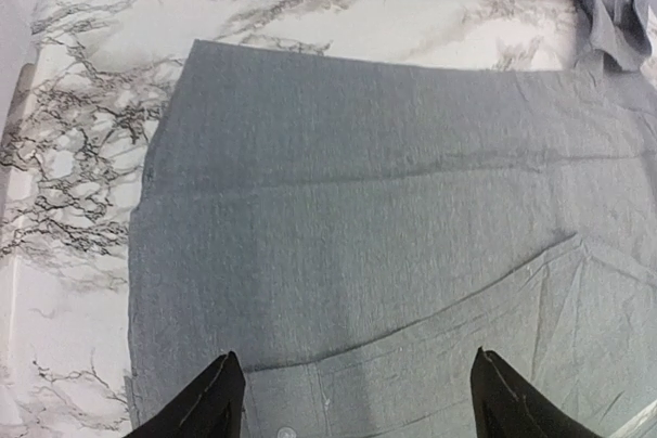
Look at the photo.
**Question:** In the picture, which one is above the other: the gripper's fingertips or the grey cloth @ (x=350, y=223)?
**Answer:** the grey cloth @ (x=350, y=223)

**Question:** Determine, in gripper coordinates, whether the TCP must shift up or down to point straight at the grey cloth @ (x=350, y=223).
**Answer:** down

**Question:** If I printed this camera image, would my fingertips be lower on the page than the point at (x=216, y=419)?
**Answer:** no

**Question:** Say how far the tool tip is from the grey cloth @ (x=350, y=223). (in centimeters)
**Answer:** 15

